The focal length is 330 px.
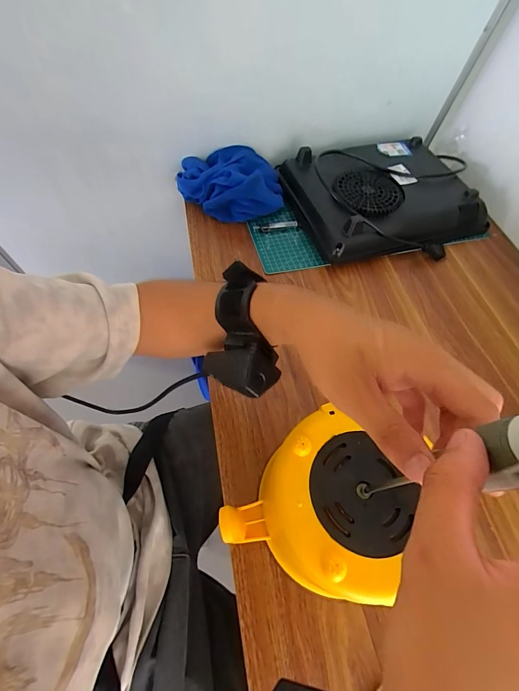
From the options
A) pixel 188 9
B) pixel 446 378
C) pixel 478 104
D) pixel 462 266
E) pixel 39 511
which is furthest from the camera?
pixel 478 104

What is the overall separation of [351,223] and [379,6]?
33.7 centimetres

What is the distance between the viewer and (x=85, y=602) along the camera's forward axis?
262mm

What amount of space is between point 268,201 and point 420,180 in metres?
0.29

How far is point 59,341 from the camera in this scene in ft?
0.91

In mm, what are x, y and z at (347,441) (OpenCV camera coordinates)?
(80, 87, 297)

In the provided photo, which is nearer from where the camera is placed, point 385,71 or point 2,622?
point 2,622

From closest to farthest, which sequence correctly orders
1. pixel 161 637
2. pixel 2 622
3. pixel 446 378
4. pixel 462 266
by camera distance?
pixel 446 378
pixel 2 622
pixel 161 637
pixel 462 266

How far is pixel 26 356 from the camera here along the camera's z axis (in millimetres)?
269

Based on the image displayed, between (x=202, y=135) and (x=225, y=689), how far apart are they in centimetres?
107.5

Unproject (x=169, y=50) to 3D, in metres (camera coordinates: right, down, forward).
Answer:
(-0.151, -0.493, 0.549)

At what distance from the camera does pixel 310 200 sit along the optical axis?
595 mm

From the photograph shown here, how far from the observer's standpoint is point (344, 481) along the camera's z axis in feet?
0.93

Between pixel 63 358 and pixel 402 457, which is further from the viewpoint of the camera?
pixel 63 358

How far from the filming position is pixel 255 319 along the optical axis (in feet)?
0.81

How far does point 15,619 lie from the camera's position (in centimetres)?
21.0

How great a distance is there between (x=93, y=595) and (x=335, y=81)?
958 millimetres

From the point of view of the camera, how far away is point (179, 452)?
54.0cm

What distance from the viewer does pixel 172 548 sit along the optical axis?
45.4 centimetres

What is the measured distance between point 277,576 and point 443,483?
286 mm

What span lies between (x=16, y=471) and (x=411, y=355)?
11.54 inches

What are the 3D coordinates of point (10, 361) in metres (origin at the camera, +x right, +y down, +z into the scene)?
(-0.199, 0.013, 0.263)

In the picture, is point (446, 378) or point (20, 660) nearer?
point (446, 378)
